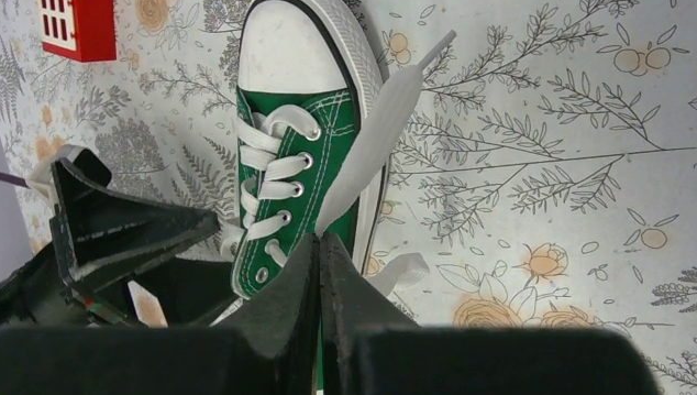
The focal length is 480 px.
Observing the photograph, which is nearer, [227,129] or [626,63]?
[626,63]

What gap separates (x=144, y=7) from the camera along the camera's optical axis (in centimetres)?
35.3

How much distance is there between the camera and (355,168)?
5.58 inches

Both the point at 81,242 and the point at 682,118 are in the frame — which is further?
the point at 81,242

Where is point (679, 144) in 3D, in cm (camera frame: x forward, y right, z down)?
(19.7, 13.3, -2.1)

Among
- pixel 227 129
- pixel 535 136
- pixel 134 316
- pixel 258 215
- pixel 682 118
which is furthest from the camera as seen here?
pixel 227 129

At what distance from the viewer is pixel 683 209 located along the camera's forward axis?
20.3 cm

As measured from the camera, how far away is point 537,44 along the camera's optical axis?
215 mm

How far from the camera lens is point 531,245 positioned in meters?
0.242

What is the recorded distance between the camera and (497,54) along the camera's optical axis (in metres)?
0.225

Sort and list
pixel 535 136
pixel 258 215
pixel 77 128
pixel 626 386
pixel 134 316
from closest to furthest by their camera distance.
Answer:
pixel 626 386
pixel 535 136
pixel 258 215
pixel 134 316
pixel 77 128

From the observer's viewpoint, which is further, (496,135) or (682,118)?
(496,135)

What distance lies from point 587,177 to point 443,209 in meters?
0.073

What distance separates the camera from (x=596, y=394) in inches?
1.27

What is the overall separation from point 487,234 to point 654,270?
74mm

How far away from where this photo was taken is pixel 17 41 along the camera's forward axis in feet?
1.590

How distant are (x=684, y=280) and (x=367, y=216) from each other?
147 mm

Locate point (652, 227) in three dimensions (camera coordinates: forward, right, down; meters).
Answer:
(0.211, 0.131, 0.013)

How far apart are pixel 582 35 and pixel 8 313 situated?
1.164 feet

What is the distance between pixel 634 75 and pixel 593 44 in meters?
0.021

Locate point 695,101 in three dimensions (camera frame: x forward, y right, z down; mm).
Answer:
(190, 135, -37)

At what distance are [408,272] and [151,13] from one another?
272mm

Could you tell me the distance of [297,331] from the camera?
7.6 centimetres
